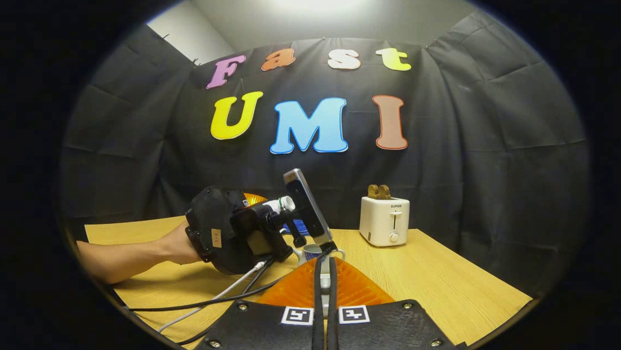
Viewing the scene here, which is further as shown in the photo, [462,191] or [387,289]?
[462,191]

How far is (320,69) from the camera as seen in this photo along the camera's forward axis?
84.3 centimetres

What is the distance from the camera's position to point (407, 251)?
1.367ft

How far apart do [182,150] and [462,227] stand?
4.965 ft

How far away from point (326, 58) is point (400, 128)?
2.162 ft

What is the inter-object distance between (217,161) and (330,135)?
0.596m

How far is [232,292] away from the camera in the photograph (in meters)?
0.226

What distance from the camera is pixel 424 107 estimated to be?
704 millimetres

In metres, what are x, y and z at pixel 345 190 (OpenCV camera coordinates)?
(0.154, 0.078, 0.761)

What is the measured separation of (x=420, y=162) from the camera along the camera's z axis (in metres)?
0.704

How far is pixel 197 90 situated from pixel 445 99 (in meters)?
1.509

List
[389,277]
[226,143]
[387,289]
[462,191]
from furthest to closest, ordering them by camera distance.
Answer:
[226,143] → [462,191] → [389,277] → [387,289]

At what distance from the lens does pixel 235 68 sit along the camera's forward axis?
3.059 feet

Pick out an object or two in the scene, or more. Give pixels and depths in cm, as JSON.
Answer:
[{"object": "white toaster", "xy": [384, 220], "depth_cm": 47.7}]

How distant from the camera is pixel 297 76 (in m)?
0.860

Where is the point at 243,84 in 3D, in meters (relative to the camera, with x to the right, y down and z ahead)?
(-0.420, -0.636, 0.907)

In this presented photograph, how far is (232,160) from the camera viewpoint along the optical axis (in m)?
0.844
